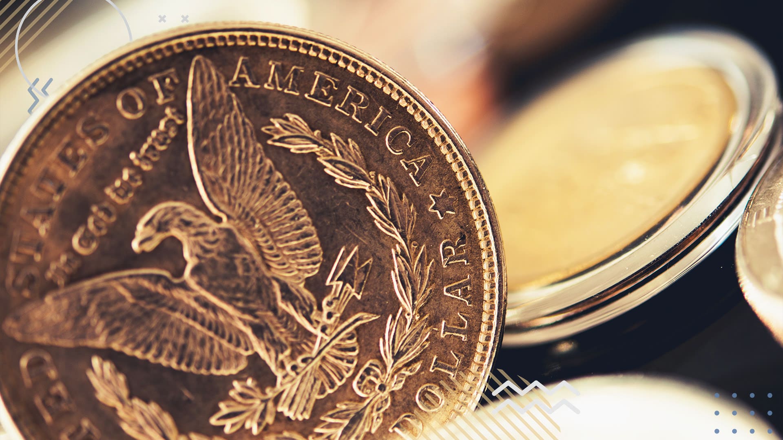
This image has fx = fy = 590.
From where the picture was taken, the gold coin at <602, 162> is about 5.8 cm away.
The depth of the spot at <709, 345> is 4.1 cm.
In the real scene, the gold coin at <602, 162> and the spot at <6, 238> are separated by 5.0 cm, point to point.
From the look of it, the spot at <44, 206> is 3.0 cm from the camera.
